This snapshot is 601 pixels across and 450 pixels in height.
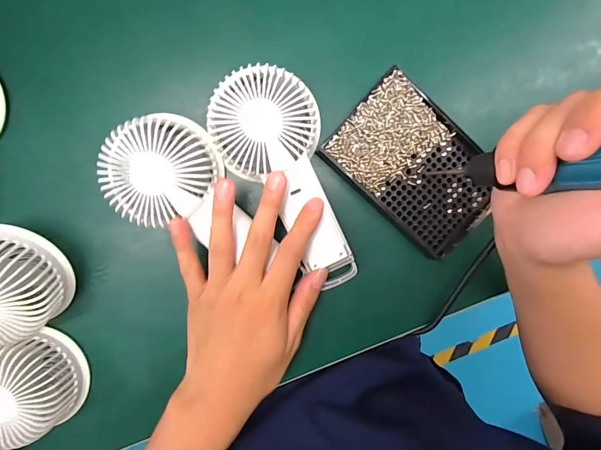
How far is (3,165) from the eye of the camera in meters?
0.275

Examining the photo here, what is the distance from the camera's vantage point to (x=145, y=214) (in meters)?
0.246

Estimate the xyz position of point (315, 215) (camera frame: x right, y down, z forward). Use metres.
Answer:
(0.011, -0.007, 0.253)

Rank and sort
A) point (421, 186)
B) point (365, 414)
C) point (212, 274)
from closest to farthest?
1. point (212, 274)
2. point (421, 186)
3. point (365, 414)

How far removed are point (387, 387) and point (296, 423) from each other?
98 mm

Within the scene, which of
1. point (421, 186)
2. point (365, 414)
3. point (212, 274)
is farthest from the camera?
point (365, 414)

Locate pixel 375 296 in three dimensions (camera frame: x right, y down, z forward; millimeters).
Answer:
(67, 64, 306)

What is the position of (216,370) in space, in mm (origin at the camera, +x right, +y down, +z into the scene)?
(-61, 106, 245)

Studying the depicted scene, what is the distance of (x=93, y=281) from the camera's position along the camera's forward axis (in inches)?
11.00

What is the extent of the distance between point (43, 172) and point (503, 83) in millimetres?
401

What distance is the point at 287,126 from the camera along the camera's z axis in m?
0.246

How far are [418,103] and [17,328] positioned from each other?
34.6cm

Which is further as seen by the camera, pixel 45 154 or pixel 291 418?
pixel 291 418

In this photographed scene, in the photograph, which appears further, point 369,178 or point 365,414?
point 365,414

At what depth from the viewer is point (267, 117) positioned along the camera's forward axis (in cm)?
24.2

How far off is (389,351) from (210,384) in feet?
0.738

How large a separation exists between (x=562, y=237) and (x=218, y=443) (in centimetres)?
25.6

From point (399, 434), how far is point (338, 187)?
227 mm

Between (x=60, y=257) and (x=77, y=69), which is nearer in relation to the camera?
(x=60, y=257)

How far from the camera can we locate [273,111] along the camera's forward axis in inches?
9.52

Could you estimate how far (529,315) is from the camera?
27.0cm

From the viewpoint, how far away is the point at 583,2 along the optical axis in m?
0.289

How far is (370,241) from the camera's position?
1.013 ft
